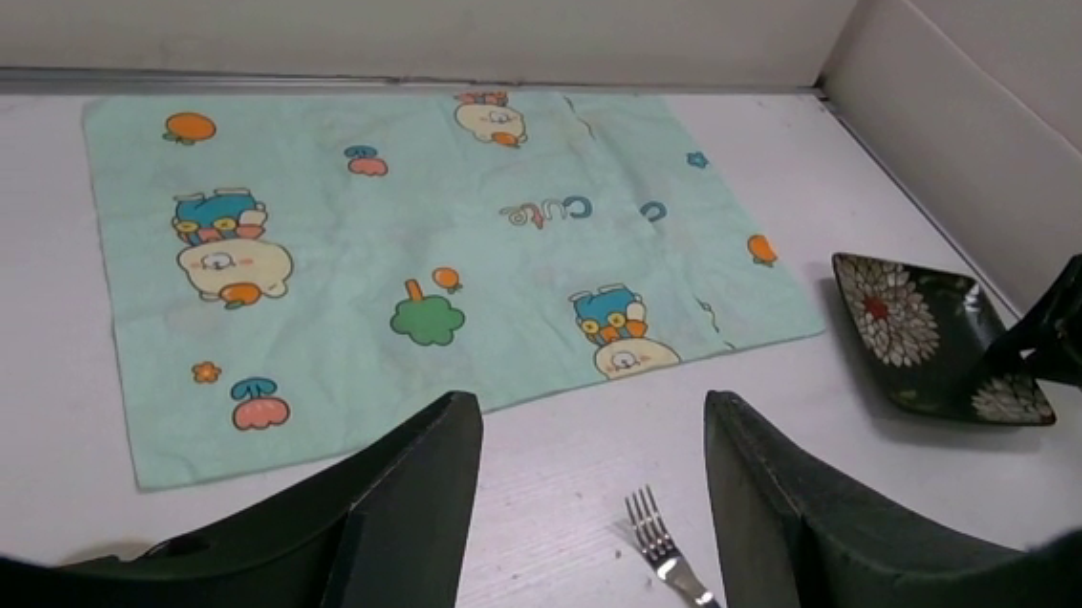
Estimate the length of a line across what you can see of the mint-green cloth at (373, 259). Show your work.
True span ~ 54.6 cm
Edges: (111, 297), (737, 207)
Span in the image = sqrt((737 - 111)**2 + (297 - 207)**2) = 632 px
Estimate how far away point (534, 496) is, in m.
0.495
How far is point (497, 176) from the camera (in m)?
0.684
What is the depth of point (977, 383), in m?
0.698
